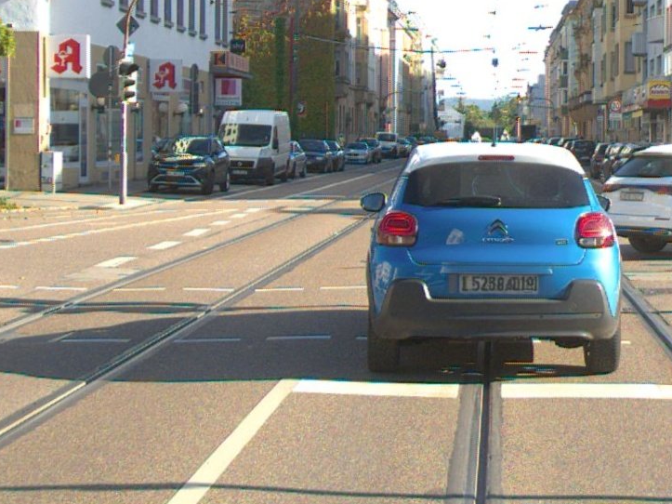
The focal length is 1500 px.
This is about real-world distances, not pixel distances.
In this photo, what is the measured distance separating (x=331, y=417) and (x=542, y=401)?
4.37ft

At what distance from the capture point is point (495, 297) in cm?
929

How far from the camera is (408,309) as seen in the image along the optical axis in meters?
9.35

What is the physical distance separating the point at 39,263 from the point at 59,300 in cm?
404

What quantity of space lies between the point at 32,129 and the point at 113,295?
25.3 metres

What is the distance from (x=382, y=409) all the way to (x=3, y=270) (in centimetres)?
1053

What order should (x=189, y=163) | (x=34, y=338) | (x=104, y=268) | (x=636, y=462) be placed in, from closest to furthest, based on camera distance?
1. (x=636, y=462)
2. (x=34, y=338)
3. (x=104, y=268)
4. (x=189, y=163)

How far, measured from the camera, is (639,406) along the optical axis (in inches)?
341

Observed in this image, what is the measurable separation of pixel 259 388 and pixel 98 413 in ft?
3.66

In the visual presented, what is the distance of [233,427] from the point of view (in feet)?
26.7

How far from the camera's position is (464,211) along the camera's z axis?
30.8 ft

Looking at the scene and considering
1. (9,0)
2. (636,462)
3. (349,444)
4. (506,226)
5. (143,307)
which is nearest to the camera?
(636,462)

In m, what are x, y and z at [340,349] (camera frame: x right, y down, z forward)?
(0.04, 0.67, 11.10)

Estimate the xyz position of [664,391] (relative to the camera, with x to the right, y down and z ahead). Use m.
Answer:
(2.03, 0.83, 9.26)

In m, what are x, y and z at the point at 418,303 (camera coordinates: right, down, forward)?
(0.51, 0.31, 9.31)

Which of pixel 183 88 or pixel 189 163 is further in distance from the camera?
pixel 183 88

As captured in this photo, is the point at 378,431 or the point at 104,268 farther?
the point at 104,268

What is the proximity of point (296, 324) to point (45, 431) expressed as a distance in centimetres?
474

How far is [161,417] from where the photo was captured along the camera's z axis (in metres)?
8.56

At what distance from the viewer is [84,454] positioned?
7.70 m

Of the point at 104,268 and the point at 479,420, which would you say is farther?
the point at 104,268

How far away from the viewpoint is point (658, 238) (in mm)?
19385

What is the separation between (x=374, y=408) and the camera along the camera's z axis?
8.70 meters
